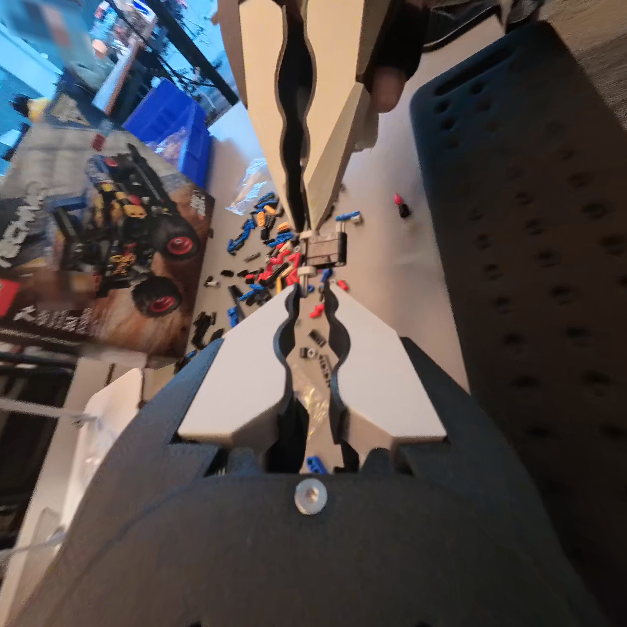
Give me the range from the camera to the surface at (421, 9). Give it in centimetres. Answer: 11.6
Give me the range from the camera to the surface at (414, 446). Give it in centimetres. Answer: 6.2
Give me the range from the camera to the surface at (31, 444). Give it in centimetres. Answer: 102.1
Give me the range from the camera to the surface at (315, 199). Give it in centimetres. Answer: 13.1
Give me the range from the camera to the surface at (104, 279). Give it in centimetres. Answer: 27.2
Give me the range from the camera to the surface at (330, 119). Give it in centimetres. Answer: 11.4
